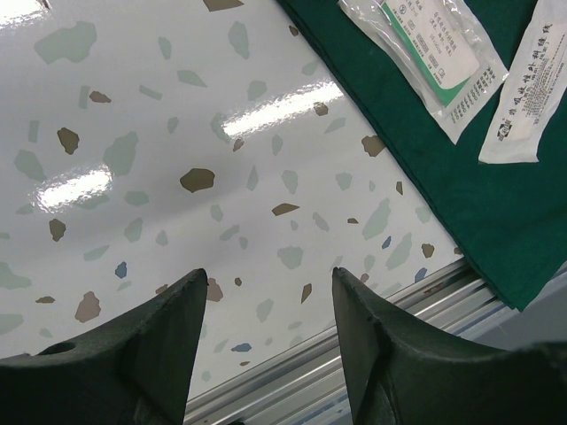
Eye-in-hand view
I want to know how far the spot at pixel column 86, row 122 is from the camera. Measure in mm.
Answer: roughly 163 millimeters
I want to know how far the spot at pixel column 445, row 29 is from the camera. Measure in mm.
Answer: roughly 203 millimeters
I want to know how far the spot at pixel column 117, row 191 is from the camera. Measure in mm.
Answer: roughly 182 millimeters
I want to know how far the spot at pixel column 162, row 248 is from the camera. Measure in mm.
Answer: roughly 206 millimeters
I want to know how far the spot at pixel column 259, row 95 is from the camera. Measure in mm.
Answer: roughly 187 millimeters
